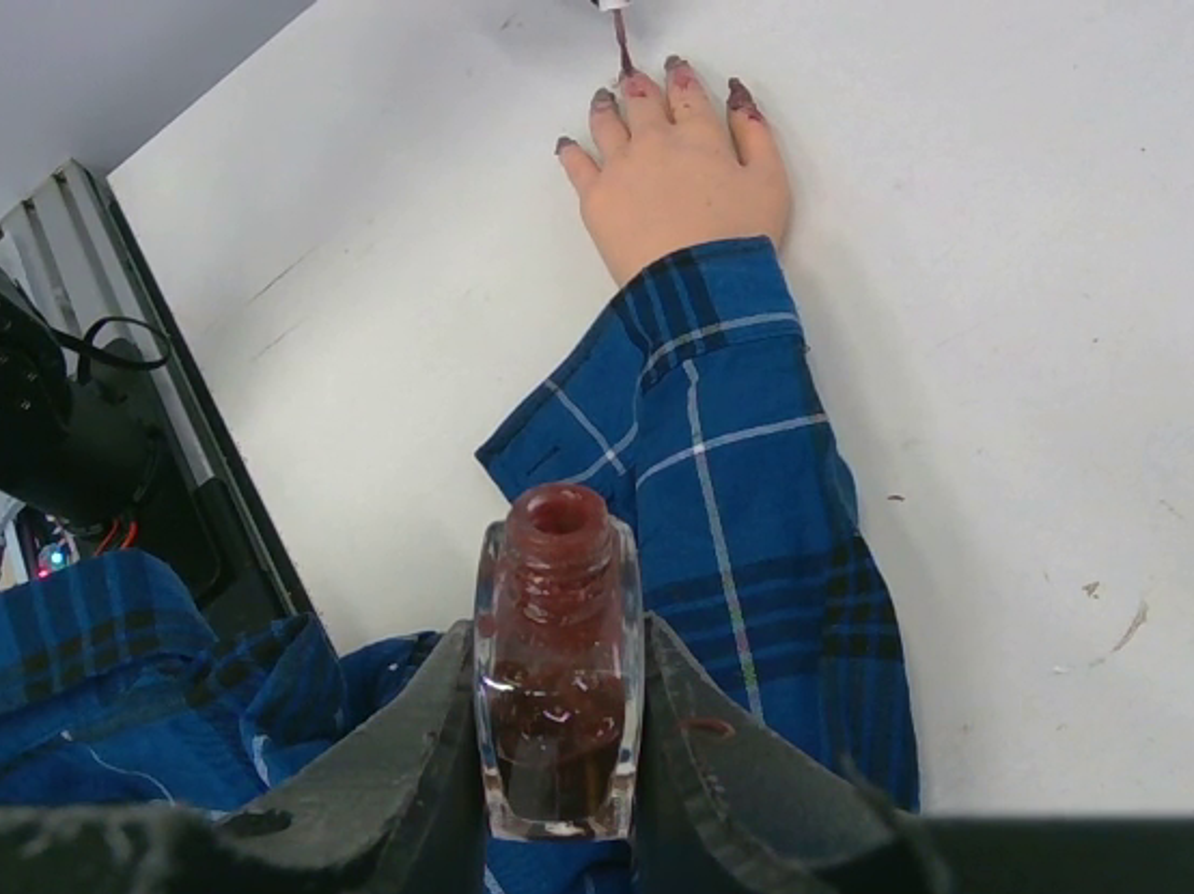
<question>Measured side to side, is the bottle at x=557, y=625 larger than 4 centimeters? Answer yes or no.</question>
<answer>no</answer>
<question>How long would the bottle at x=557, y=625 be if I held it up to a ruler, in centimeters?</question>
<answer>4.5</answer>
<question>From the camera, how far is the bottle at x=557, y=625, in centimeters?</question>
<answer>11.1</answer>
